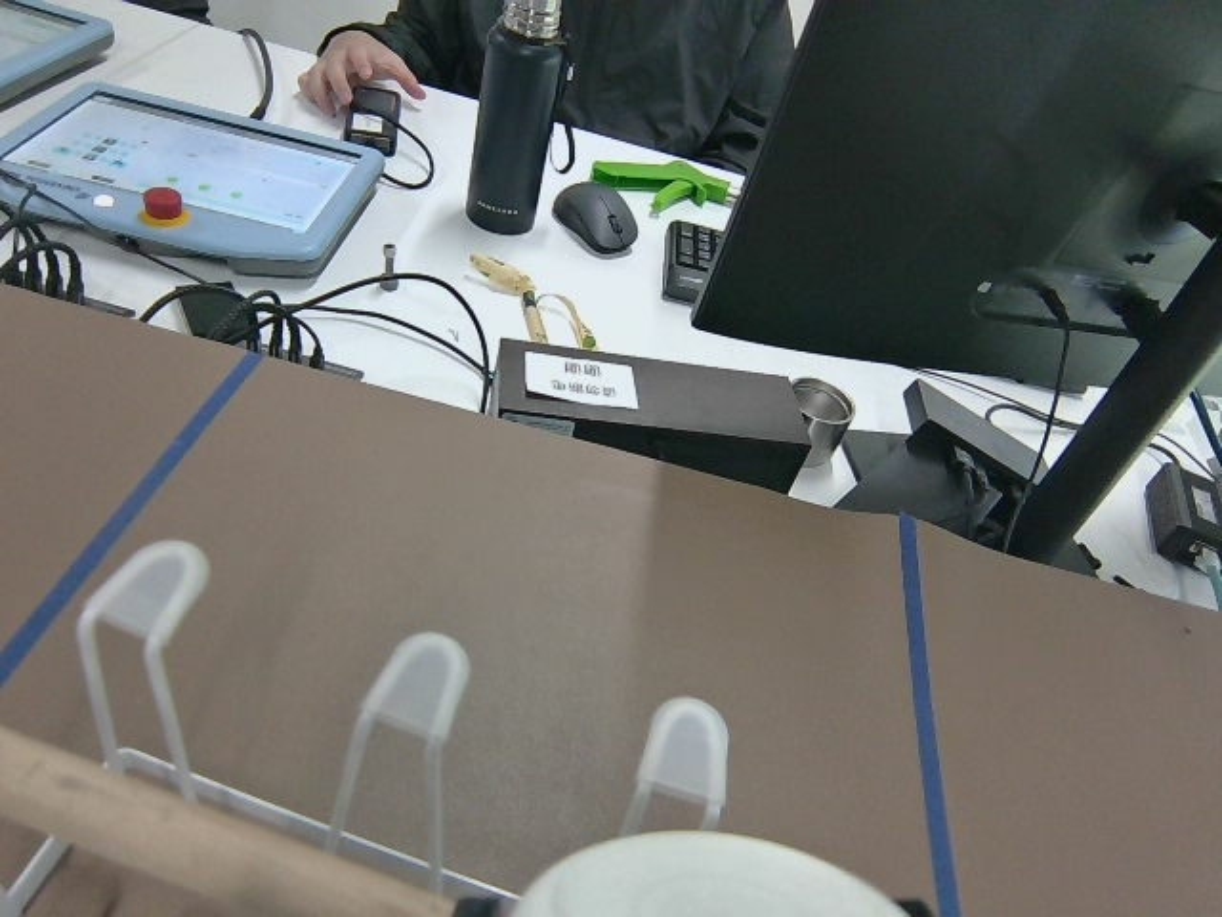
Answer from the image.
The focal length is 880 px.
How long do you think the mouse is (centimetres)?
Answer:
Roughly 9.6cm
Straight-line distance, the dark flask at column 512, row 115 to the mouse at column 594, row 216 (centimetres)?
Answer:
Roughly 13.7cm
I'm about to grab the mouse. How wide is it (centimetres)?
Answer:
Roughly 6.7cm
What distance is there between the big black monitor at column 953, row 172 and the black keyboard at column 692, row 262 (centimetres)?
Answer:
Roughly 39.8cm
